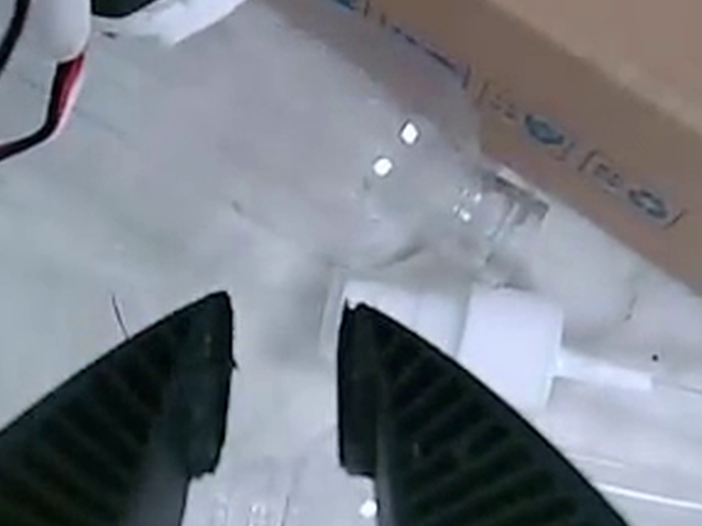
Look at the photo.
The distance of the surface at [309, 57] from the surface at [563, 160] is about 0.061 m.
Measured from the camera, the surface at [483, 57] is 0.189 m away.
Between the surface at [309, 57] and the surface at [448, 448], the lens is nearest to the surface at [448, 448].
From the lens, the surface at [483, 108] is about 0.206 m away.
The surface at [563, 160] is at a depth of 0.204 m.
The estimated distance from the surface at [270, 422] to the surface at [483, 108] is 0.072 m.
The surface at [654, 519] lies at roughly 0.212 m from the camera.
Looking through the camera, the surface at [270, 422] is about 0.212 m away.
